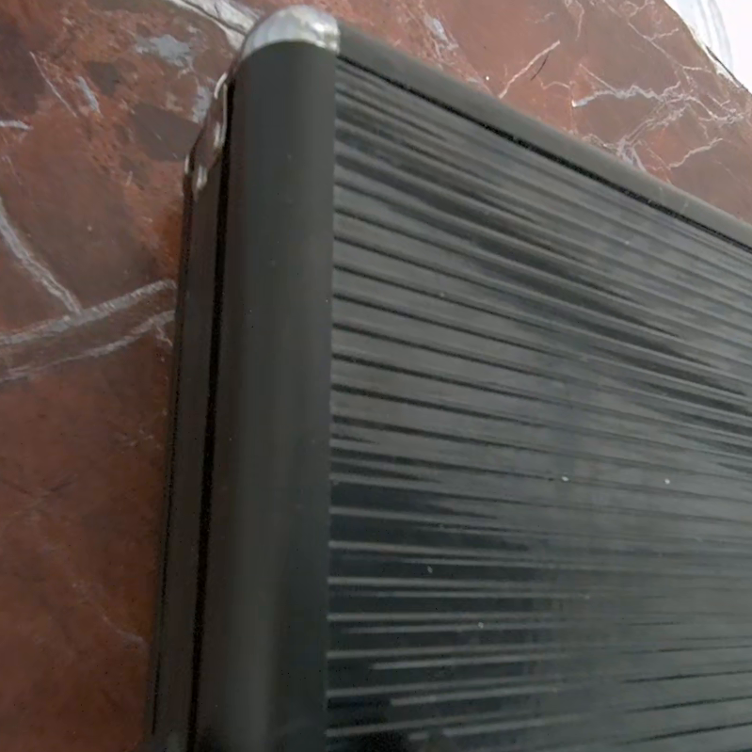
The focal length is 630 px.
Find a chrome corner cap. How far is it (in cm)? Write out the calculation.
Position in the image: (296, 24)
Edge pixels: (247, 34), (338, 27)
Size in the image = √((338 − 247)² + (34 − 27)²) = 91 px
Physical size ≈ 1.7 cm
Depth = focal length × physical size / size in the image = 630 × 1.7 / 91 = 11.8 cm
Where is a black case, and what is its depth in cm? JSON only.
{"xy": [578, 502], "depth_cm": 12.9}
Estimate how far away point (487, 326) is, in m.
0.127
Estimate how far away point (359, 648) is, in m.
0.095
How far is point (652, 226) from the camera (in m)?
0.165
